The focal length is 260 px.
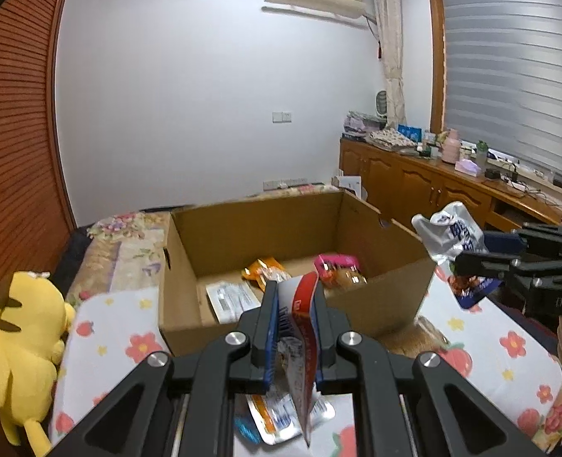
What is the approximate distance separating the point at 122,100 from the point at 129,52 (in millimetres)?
389

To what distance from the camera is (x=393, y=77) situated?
5.708 feet

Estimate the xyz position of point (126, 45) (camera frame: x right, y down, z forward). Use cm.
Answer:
(-120.4, -136.6, 128.6)

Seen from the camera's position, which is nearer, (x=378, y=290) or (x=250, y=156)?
(x=378, y=290)

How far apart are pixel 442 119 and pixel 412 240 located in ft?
6.293

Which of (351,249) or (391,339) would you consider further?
(351,249)

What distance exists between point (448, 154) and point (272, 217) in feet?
5.195

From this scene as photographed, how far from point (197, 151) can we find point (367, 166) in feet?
4.575

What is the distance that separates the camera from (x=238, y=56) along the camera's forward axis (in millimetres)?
1659

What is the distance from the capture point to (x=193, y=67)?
1.588 metres

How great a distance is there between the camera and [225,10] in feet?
4.667

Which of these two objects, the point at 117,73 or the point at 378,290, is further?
the point at 117,73

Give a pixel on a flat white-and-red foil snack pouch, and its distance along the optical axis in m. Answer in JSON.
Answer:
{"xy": [300, 334], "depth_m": 0.094}

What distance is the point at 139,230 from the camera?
109.1cm

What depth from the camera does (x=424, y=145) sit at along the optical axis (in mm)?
1675

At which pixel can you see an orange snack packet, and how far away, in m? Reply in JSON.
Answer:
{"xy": [263, 272], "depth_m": 0.408}

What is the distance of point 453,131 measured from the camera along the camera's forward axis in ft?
4.379

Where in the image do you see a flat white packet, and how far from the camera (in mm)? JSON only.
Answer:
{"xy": [232, 299], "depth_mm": 352}

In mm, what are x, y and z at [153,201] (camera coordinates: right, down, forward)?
(-1078, -218, 1953)

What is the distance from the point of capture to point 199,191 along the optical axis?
81.41 inches

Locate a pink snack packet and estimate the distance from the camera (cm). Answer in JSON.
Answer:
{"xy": [337, 265], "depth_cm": 40.5}
